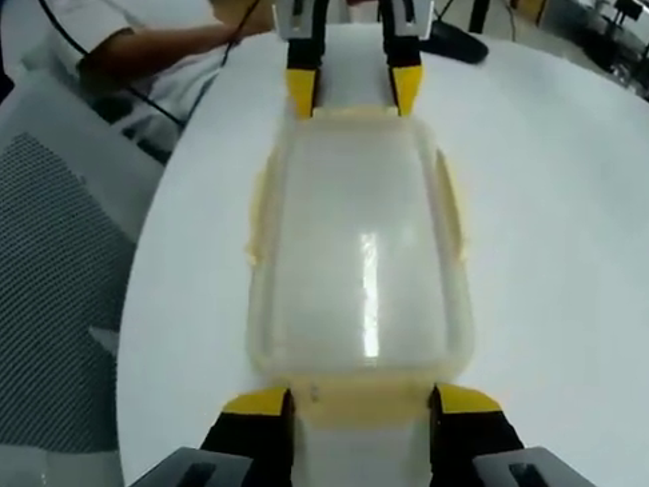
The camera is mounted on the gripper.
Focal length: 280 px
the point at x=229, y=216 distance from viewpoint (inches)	7
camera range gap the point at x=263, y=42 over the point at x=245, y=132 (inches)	4
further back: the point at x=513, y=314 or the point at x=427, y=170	point at x=427, y=170
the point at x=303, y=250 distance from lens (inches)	6
